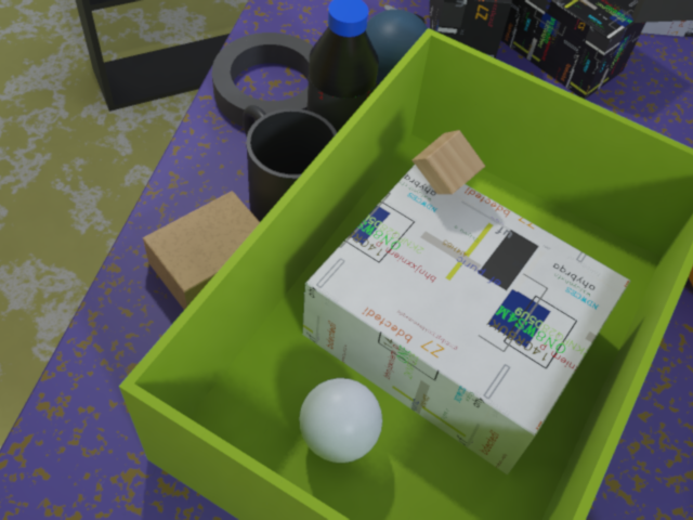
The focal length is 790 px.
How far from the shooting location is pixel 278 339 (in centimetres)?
61.0

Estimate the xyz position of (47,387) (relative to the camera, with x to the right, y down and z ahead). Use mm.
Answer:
(-217, 92, 579)

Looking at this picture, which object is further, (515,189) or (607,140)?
(515,189)

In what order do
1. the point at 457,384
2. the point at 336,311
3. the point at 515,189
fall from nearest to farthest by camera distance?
the point at 457,384 < the point at 336,311 < the point at 515,189

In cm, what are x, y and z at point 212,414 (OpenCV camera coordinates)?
(-9.6, 11.1, 57.3)

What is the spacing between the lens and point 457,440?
573 mm

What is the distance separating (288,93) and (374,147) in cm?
14.9

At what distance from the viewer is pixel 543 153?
669 millimetres

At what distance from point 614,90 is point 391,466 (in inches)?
18.25

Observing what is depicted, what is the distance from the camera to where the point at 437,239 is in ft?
1.904

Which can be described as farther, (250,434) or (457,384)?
(250,434)

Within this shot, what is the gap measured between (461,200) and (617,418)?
0.682 feet

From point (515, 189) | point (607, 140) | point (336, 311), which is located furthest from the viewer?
point (515, 189)

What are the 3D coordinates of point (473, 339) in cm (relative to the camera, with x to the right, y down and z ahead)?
(8.6, 5.4, 53.6)

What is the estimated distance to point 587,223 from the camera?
69.6cm

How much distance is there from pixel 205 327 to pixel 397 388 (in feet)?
0.496

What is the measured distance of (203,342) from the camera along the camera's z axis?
52.3 centimetres

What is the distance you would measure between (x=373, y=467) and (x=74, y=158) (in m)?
1.500

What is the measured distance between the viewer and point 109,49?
2.066 metres

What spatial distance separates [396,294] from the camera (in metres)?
0.552

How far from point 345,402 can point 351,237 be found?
0.399ft

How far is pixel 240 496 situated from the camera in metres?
0.487
